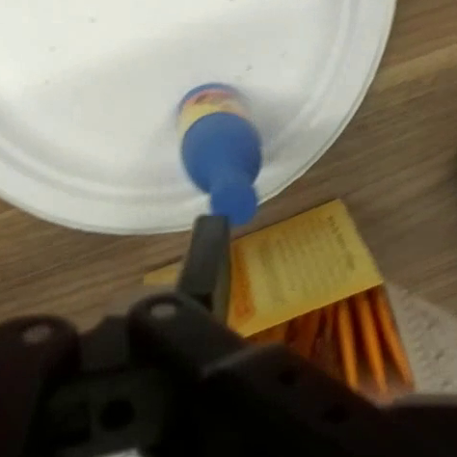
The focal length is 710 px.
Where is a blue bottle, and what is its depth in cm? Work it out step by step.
Position in the image: (222, 145)
Edges: (183, 159), (260, 150)
Span in the image = √((260 − 183)² + (159 − 150)²) = 78 px
Actual span ≈ 3.1 cm
Depth = focal length × actual span ÷ span in the image = 710 × 3.1 ÷ 78 = 28.2 cm
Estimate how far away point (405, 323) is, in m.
0.309
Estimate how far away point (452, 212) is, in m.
0.389
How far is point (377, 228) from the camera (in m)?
0.385
